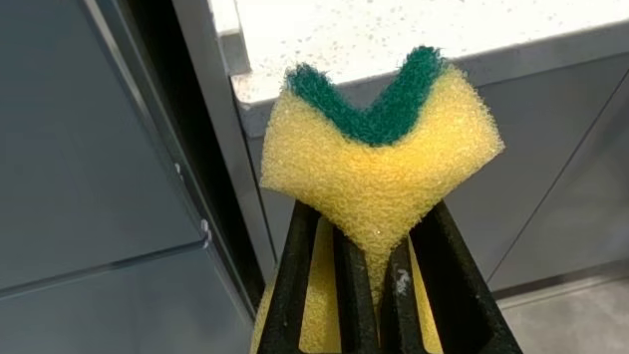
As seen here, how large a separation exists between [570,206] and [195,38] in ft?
1.827

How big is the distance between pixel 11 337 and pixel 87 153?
0.301m

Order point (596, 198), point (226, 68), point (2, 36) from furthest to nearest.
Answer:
point (596, 198), point (226, 68), point (2, 36)

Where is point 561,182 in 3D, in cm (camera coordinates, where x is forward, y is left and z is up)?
(68.9, -26.5, -0.6)

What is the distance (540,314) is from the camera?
122.9 centimetres

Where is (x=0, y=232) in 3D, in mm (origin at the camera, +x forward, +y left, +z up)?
(434, 211, -38)

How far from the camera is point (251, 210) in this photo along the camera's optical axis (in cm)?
56.6

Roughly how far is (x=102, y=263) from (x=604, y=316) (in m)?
1.031

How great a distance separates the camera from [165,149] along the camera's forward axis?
1.351 ft

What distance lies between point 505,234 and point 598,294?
1.892ft

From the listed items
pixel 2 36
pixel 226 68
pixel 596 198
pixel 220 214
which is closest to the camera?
pixel 2 36

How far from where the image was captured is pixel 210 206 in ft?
1.698

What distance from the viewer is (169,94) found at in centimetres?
39.9

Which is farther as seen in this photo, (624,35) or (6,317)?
(6,317)

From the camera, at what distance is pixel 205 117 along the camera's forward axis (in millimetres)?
478

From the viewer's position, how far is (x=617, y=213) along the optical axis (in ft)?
2.751

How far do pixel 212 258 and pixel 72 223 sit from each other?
0.469 ft

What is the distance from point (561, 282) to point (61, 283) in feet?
3.333

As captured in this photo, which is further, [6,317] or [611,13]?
[6,317]

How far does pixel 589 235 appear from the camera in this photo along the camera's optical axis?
904 millimetres

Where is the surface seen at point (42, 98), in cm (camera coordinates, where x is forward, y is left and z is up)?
(33.4, 14.0, 4.1)

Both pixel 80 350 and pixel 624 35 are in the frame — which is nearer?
pixel 624 35

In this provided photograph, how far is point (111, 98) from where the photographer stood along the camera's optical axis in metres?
0.348
